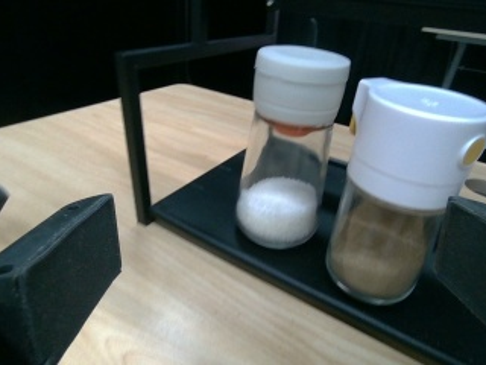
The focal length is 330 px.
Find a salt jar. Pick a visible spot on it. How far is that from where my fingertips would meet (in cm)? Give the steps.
Where the fingertips would meet: at (272, 201), depth ≈ 11.2 cm
Salt jar: at (299, 72), depth ≈ 18.2 cm
Ahead = object depth - fingertip depth = 18.2 - 11.2 = 7.0 cm
Right of the fingertips ≈ 2.0 cm
Down from the fingertips ≈ -6.7 cm
Straight-line distance = √(ahead² + right² + down²) = √(7.0² + 2.0² + (-6.7)²) = 9.9 cm
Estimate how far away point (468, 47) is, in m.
1.537
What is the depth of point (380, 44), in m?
1.804
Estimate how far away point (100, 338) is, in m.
0.190
